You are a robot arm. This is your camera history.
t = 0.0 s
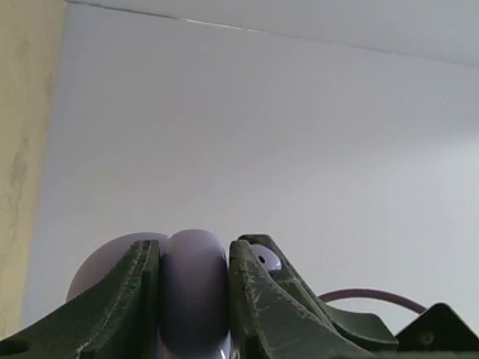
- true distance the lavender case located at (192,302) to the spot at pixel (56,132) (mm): 698
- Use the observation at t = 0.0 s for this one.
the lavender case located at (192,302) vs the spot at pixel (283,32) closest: lavender case located at (192,302)
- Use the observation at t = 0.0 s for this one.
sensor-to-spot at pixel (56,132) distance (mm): 765
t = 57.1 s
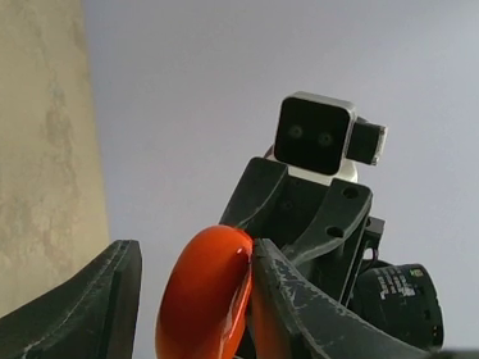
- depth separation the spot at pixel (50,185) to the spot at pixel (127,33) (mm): 231
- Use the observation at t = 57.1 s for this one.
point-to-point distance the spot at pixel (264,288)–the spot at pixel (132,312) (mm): 39
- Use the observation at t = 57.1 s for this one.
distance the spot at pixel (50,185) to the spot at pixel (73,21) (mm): 275
